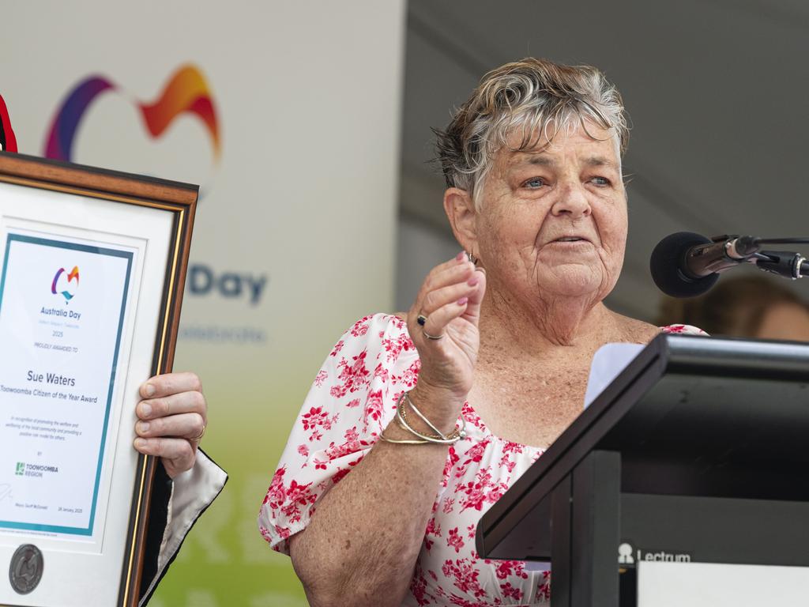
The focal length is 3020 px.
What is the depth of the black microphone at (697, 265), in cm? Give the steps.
Opposite edges: (651, 254), (749, 262)
Actual size parallel to the image plane ~ 9.7 cm
Size in the image = sqrt((749 - 651)**2 + (262 - 254)**2) = 98 px
Depth = focal length * actual size / size in the image = 3020 * 9.7 / 98 = 298.9 cm
